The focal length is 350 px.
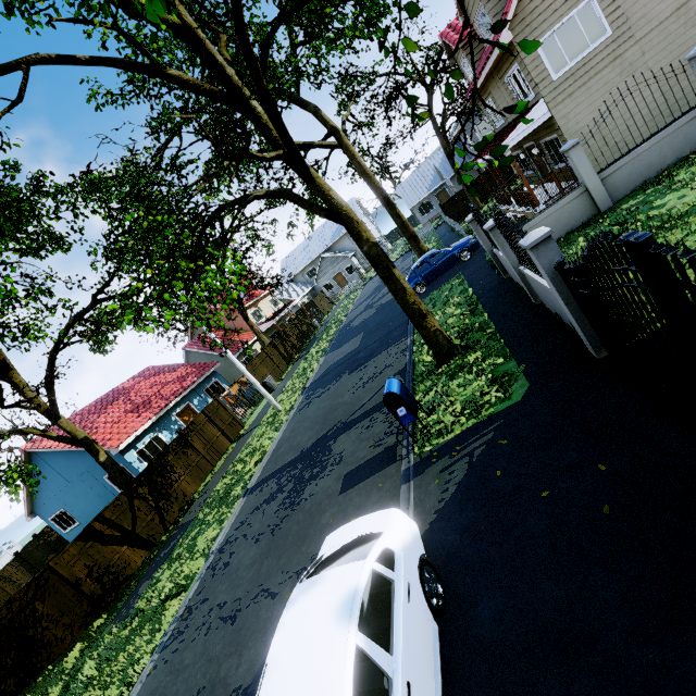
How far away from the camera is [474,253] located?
17891 mm

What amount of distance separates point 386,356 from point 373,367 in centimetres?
70

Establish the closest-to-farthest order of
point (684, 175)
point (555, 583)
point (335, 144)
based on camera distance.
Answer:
1. point (555, 583)
2. point (684, 175)
3. point (335, 144)

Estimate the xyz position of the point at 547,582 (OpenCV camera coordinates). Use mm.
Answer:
(2218, 2604, 3867)

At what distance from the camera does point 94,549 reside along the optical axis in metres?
12.0

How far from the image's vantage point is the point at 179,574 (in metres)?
10.4

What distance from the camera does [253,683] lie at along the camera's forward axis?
548 centimetres

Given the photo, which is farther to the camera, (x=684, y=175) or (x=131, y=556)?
(x=131, y=556)

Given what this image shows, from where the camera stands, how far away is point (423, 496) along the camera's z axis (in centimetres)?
636

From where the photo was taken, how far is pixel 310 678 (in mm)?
3266

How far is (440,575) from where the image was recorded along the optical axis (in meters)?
4.86

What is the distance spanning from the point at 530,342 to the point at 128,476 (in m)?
16.3

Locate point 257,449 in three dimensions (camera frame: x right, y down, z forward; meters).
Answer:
(-4.05, 4.54, 15.52)

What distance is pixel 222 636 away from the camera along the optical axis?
689cm

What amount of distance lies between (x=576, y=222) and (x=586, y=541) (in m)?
10.7

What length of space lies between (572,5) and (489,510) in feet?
53.7

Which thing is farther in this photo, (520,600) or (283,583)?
(283,583)

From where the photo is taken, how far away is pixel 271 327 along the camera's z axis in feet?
120

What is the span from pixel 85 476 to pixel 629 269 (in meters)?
25.9

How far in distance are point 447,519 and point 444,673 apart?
1964mm

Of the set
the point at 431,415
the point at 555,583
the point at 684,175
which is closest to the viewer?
the point at 555,583

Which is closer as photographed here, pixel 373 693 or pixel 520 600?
pixel 373 693

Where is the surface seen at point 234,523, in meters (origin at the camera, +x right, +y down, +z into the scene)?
(-3.57, 5.51, 10.92)
